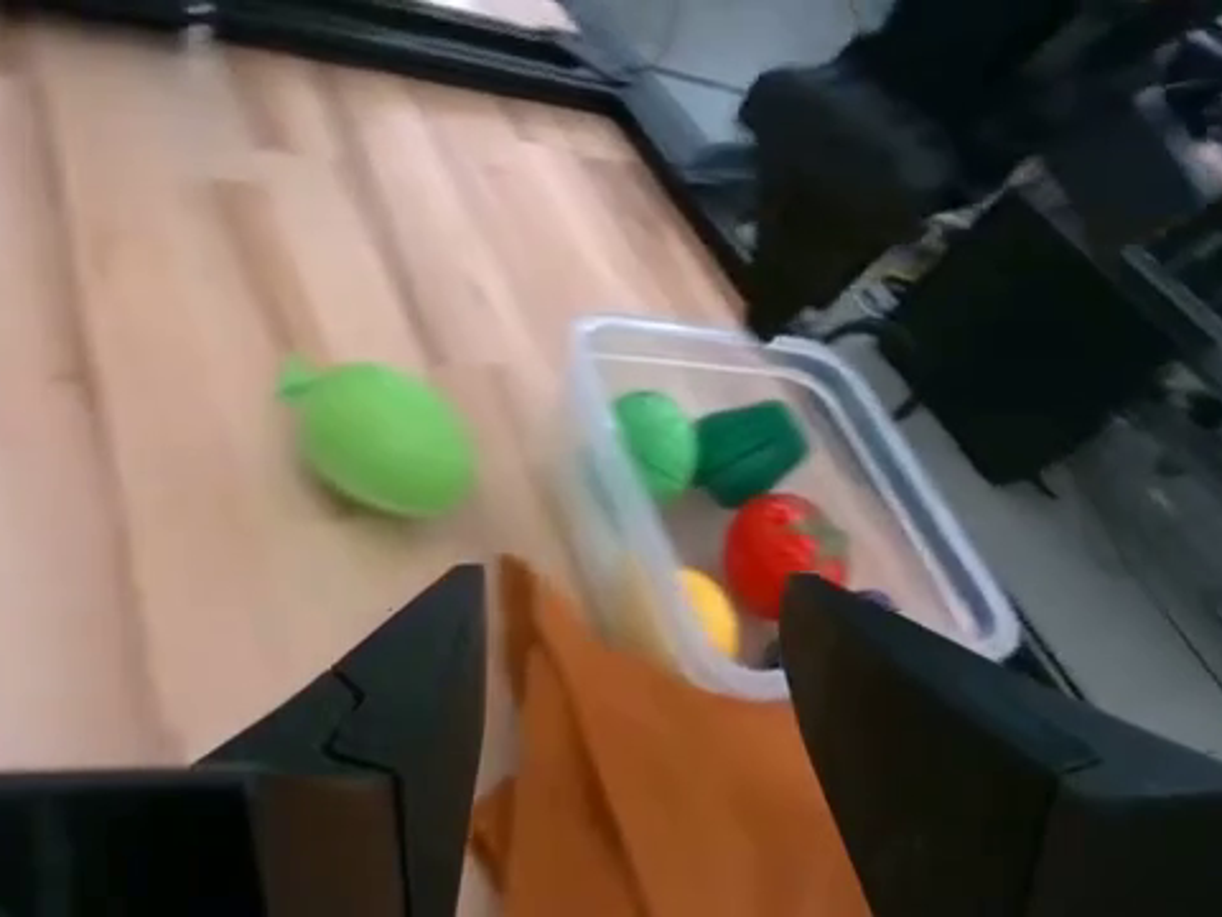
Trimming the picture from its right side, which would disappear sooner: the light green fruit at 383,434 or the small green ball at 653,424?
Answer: the small green ball
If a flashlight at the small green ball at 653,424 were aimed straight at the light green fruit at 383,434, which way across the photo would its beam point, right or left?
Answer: left
